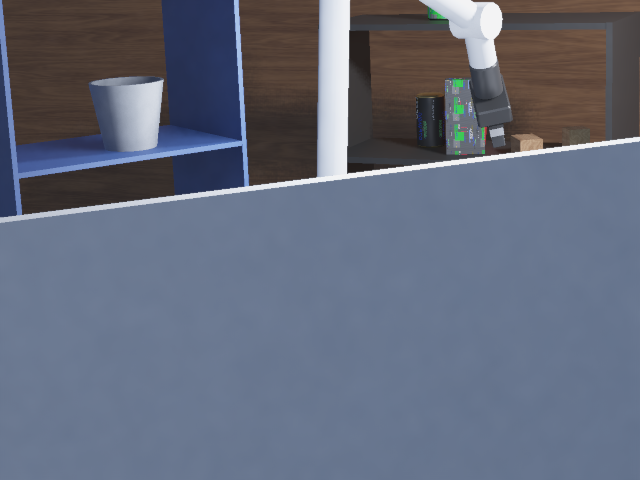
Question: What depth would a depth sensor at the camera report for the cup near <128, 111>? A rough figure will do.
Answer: 1.6 meters

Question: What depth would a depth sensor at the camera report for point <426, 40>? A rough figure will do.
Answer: 4.1 meters

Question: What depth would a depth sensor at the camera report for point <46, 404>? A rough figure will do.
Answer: 1.2 meters

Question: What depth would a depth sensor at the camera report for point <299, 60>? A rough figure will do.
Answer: 4.3 meters

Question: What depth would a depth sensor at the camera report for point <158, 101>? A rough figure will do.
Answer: 1.6 meters

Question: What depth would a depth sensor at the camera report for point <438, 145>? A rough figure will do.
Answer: 3.3 meters

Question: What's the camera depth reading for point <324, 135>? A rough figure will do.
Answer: 1.9 meters

